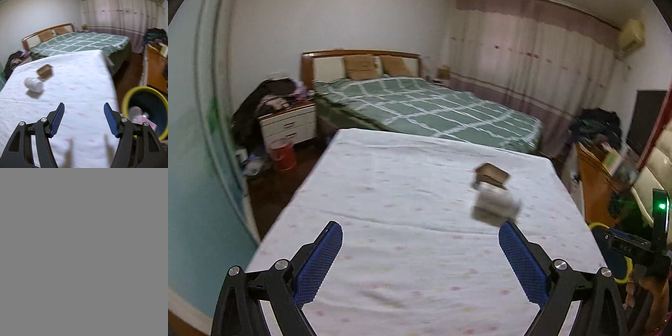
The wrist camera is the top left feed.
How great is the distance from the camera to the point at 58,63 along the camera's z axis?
384 millimetres

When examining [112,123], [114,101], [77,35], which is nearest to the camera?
[112,123]

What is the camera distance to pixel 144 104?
0.29 metres

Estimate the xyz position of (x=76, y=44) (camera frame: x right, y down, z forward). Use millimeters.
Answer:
(-128, -697, 1275)

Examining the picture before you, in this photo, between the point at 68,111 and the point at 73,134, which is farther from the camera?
the point at 68,111

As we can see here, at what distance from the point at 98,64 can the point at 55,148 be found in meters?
0.32

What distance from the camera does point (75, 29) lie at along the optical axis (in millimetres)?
2765

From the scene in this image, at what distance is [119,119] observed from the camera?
76mm

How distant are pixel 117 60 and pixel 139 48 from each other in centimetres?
185.6

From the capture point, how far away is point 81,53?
39.3 cm

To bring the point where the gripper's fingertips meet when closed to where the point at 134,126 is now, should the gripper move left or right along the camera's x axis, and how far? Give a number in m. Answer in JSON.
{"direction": "right", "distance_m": 0.055}

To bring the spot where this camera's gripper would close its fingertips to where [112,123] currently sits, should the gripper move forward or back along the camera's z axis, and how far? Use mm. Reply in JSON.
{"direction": "back", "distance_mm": 54}

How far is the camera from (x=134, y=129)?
6.1cm

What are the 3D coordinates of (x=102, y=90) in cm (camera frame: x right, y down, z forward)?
(5.3, 1.9, 22.7)

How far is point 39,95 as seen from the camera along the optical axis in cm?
24.1

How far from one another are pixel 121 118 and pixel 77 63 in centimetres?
31.3

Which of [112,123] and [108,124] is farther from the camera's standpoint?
[108,124]

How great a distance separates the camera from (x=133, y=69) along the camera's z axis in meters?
1.60

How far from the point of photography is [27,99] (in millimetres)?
234

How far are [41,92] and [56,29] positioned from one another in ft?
8.88

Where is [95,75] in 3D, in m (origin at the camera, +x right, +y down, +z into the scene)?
(0.042, -0.029, 0.278)

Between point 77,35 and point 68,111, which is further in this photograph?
point 77,35

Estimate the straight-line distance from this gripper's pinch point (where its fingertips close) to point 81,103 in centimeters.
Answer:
7.7

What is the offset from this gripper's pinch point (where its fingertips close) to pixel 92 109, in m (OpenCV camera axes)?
(0.021, 0.024, 0.058)

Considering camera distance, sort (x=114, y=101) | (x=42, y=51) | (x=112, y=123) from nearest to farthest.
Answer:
1. (x=112, y=123)
2. (x=114, y=101)
3. (x=42, y=51)

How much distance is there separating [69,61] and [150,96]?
41.8 centimetres

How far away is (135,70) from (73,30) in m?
2.62
